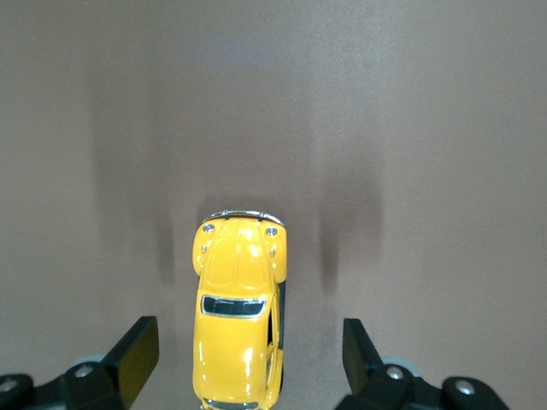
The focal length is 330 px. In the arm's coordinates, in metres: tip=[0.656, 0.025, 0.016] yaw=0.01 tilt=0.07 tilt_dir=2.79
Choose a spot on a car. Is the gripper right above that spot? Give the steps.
Car: pixel (238, 308)
Where the gripper would land: (253, 326)
Offset right in the picture ~ -0.005 m
Offset up in the picture ~ 0.012 m
Picture right, in the arm's axes = (cos(yaw), sin(yaw)) = (cos(0.01), sin(0.01)) = (1.000, 0.010)
Picture up, in the arm's axes = (-sin(yaw), cos(yaw)) = (-0.010, 1.000)
Move = offset right * picture right + offset up * picture up = -0.005 * (1.000, 0.010) + 0.012 * (-0.010, 1.000) = (-0.005, 0.012) m
Goal = tip + move = (0.656, 0.025) + (-0.005, 0.012) = (0.651, 0.037) m
Distance to move = sqrt((-0.005)**2 + 0.012**2) = 0.013 m
Lined up (within 0.02 m)? 0.013 < 0.02, so yes
